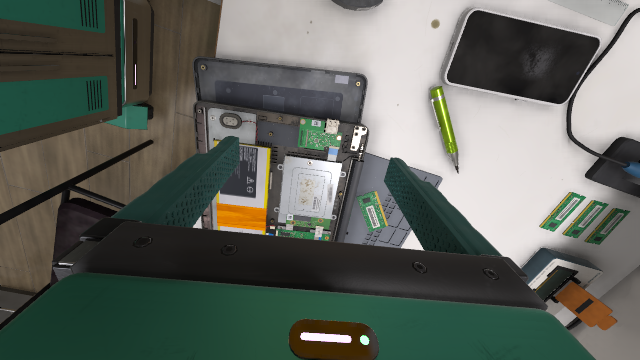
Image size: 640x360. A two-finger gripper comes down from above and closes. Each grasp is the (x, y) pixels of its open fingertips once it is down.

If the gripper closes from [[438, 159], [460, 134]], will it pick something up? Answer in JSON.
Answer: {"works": true}

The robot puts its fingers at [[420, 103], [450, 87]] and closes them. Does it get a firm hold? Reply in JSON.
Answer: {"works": false, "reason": "off_balance"}

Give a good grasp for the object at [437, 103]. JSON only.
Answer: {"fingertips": [[430, 140], [459, 127]]}

